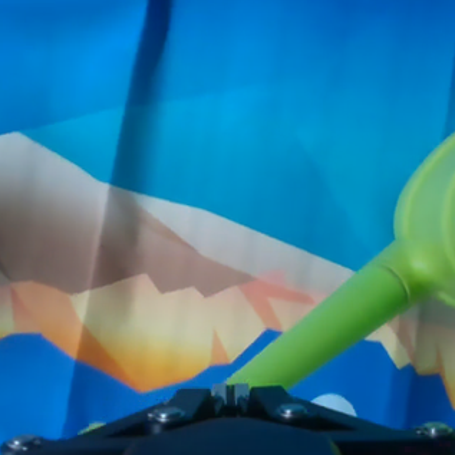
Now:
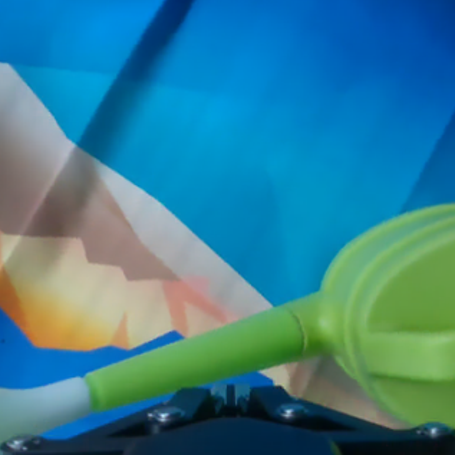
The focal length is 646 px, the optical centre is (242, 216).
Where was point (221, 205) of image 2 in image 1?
[269, 192]
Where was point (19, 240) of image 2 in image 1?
[89, 295]
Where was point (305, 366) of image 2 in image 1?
[407, 318]
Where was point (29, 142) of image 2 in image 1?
[63, 199]
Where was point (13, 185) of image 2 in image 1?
[63, 245]
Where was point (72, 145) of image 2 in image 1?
[106, 186]
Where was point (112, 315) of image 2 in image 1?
[202, 335]
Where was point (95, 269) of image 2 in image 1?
[169, 297]
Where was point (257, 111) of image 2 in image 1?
[271, 90]
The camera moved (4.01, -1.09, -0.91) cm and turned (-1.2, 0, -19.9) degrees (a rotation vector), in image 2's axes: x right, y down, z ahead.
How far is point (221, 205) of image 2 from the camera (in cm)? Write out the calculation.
Match in image 1: (269, 192)
Lens distortion: small
Corrected for the turn = (269, 192) rotated by (1.2, 0, 19.9) degrees = (278, 189)
Disparity in x = 278 - 221 = 57 px
Pixels from centre = 278 - 242 = 36 px
Depth = (focal length * move right - pixels from centre * move ahead) / disparity = (646 * 4.01 - 36 * (-0.91)) / 57 = (2590.46 - (-32.76)) / 57 = 2623.22 / 57 = 46.0 cm
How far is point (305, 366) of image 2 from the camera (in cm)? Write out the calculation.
Match in image 1: (407, 318)
Lens distortion: small
Corrected for the turn = (407, 318) rotated by (1.2, 0, 19.9) degrees = (364, 354)
Disparity in x = 364 - 305 = 59 px
Pixels from centre = 364 - 242 = 122 px
Depth = (focal length * move right - pixels from centre * move ahead) / disparity = (646 * 4.01 - 122 * (-0.91)) / 59 = (2590.46 - (-111.02)) / 59 = 2701.48 / 59 = 45.8 cm
